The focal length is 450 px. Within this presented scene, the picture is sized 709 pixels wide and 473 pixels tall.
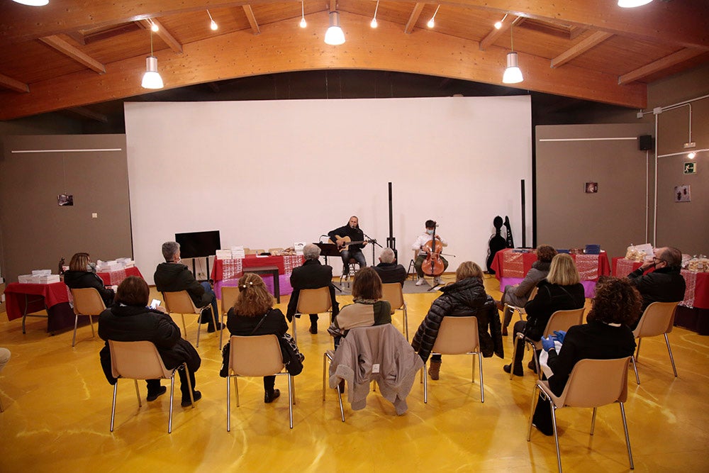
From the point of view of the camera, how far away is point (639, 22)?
5.57 metres

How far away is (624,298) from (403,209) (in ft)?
22.1

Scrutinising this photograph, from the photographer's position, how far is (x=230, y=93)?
982 cm

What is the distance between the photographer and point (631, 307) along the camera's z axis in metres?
2.48

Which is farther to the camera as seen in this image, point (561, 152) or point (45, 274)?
point (561, 152)

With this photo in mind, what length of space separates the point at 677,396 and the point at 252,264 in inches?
222

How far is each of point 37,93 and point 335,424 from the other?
7908mm

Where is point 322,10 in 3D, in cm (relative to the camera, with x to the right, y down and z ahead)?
(-55, -392, 782)

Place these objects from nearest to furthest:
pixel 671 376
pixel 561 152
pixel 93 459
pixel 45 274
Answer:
pixel 93 459, pixel 671 376, pixel 45 274, pixel 561 152

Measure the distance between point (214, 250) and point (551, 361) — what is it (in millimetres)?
6815

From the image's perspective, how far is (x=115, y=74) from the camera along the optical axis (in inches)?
302

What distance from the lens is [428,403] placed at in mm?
3471

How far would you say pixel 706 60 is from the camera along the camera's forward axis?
7066 mm

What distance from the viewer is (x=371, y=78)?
379 inches

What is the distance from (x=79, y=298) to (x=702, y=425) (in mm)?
5861

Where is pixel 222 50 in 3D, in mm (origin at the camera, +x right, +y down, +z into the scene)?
(-2262, -3194, 7746)

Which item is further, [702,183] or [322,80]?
[322,80]

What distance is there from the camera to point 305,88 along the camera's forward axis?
9461 millimetres

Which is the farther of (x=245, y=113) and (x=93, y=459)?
(x=245, y=113)

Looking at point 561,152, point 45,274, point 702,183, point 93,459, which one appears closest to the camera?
point 93,459

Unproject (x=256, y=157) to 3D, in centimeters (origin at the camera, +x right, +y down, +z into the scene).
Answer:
(-193, -155, 886)

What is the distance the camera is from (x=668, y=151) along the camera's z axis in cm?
801

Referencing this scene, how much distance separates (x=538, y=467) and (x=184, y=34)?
25.0 ft
